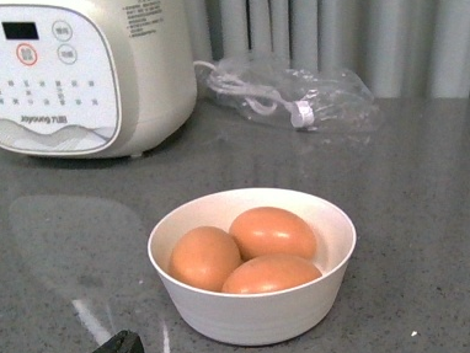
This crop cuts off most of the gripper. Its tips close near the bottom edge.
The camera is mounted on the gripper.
Weighing the white bowl located at (241,320) against the top egg located at (263,229), the one closer to the hand is the white bowl.
